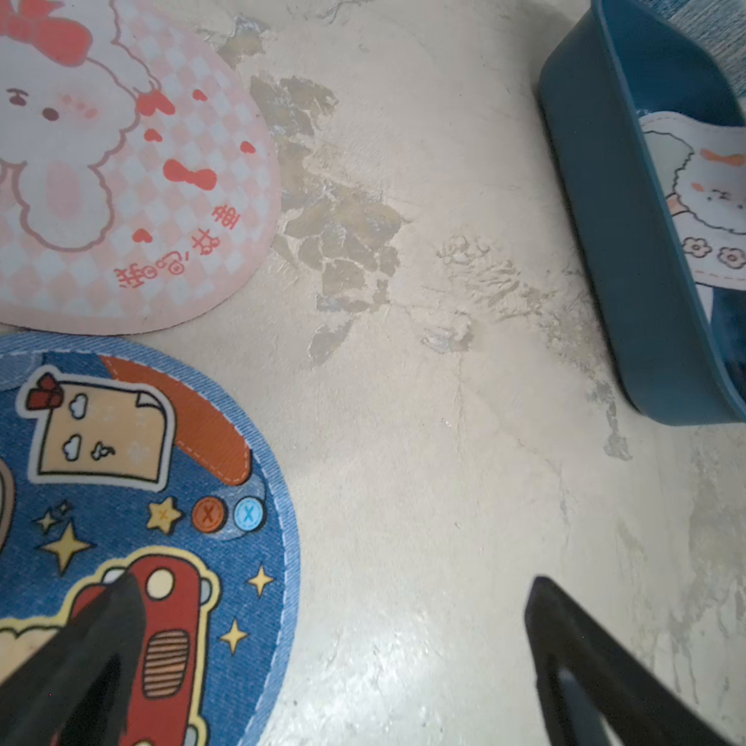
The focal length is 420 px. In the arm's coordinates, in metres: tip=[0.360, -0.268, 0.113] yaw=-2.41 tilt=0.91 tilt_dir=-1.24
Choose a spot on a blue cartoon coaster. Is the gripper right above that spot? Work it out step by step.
Blue cartoon coaster: pixel (27, 467)
Going straight down, the gripper lands at: (247, 566)
Error right in the image ≈ -0.081 m
Error up in the image ≈ 0.032 m
Image right, in the arm's axes = (cos(yaw), sin(yaw)) = (cos(-2.41), sin(-2.41)) = (-0.744, -0.668)
Image up, in the arm's axes = (-sin(yaw), cos(yaw)) = (0.668, -0.744)
Move = error right × image right + error up × image up = -0.081 × (-0.744, -0.668) + 0.032 × (0.668, -0.744) = (0.082, 0.030) m
Target = tip + move = (0.360, -0.268) + (0.082, 0.030) = (0.442, -0.238) m
Distance to move = √(0.082² + 0.030²) = 0.087 m
Lined up (within 0.02 m)? 0.087 ≥ 0.02, so no
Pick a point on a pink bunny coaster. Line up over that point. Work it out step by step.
Pink bunny coaster: pixel (719, 166)
Going straight down, the gripper lands at: (247, 566)
Error right in the image ≈ 0.351 m
Error up in the image ≈ 0.272 m
Image right, in the arm's axes = (cos(yaw), sin(yaw)) = (cos(-2.41), sin(-2.41)) = (-0.744, -0.668)
Image up, in the arm's axes = (-sin(yaw), cos(yaw)) = (0.668, -0.744)
Move = error right × image right + error up × image up = 0.351 × (-0.744, -0.668) + 0.272 × (0.668, -0.744) = (-0.079, -0.437) m
Target = tip + move = (0.360, -0.268) + (-0.079, -0.437) = (0.281, -0.705) m
Distance to move = √((-0.079)² + (-0.437)²) = 0.444 m
Lined up before moving (within 0.02 m)? 0.444 ≥ 0.02, so no
